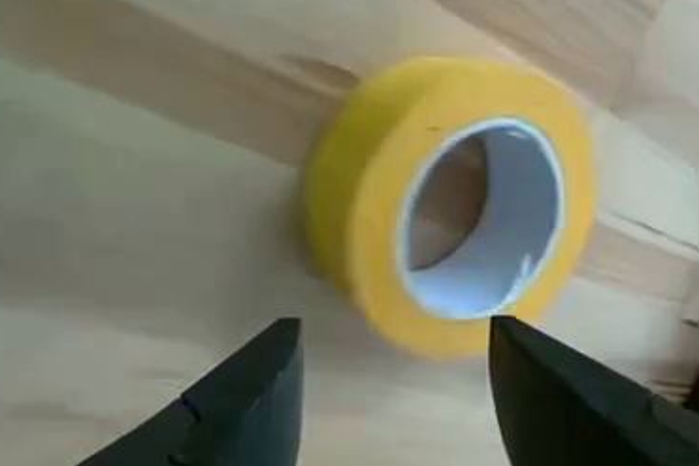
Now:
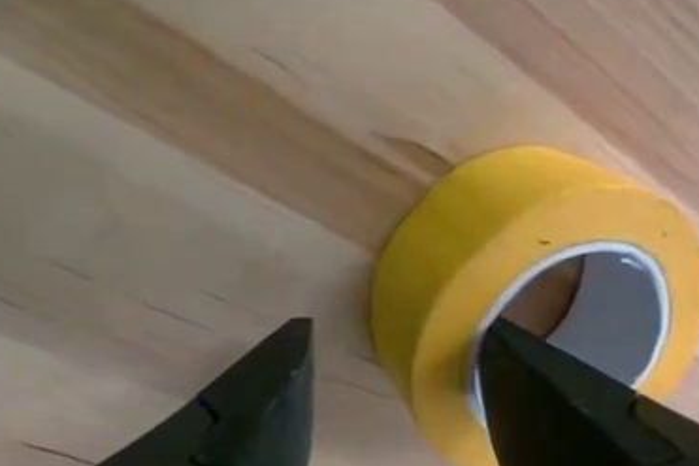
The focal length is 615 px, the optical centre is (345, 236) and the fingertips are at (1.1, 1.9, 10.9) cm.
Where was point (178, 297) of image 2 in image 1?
[130, 237]
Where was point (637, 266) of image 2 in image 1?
[524, 137]
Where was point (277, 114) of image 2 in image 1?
[192, 50]
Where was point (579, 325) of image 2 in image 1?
[496, 213]
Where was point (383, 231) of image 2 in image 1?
[305, 147]
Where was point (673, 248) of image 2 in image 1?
[549, 115]
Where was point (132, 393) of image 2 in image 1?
[106, 341]
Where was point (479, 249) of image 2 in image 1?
[381, 145]
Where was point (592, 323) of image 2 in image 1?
[506, 207]
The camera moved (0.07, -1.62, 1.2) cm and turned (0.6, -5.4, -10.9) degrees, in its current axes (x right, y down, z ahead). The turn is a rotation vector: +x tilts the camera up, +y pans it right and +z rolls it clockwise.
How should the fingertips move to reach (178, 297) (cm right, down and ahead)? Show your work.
Match in image 1: (130, 237)
Lens distortion: small
Without the rotation = (130, 237) rotated by (-0.6, 5.4, 10.9) degrees = (196, 209)
Parallax in y = 209 - 297 = -88 px
Pixels from centre = 209 - 236 = -27 px
Depth = (focal length · move down - pixels from centre · move ahead) / parallax = (615 · (-1.62) - (-27) · 1.2) / (-88) = (-996.3 - (-32.4)) / (-88) = -963.9 / (-88) = 11.0 cm
Right of the camera = (x - centre x) · depth / focal length = (178 - 345) · 11.0 / 615 = -3.0 cm
Down from the camera = (y - centre y) · depth / focal length = (297 - 236) · 11.0 / 615 = 1.1 cm
Offset = (right, down, depth) - fingertips = (-3.0, 1.1, 11.0) - (1.1, 1.9, 10.9) = (-4.1, -0.8, 0.1) cm
Between the fingers? maybe
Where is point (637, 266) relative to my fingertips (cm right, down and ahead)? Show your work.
Match in image 1: (524, 137)
Lens distortion: small
Without the rotation = (524, 137) rotated by (-0.6, 5.4, 10.9) degrees = (604, 183)
Parallax in y = 183 - 266 = -83 px
Pixels from centre = 183 - 236 = -53 px
Depth = (focal length · move down - pixels from centre · move ahead) / parallax = (615 · (-1.62) - (-53) · 1.2) / (-83) = (-996.3 - (-63.6)) / (-83) = -932.7 / (-83) = 11.2 cm
Right of the camera = (x - centre x) · depth / focal length = (637 - 345) · 11.2 / 615 = 5.3 cm
Down from the camera = (y - centre y) · depth / focal length = (266 - 236) · 11.2 / 615 = 0.5 cm
Offset = (right, down, depth) - fingertips = (5.3, 0.5, 11.2) - (1.1, 1.9, 10.9) = (4.2, -1.4, 0.3) cm
Between the fingers? maybe
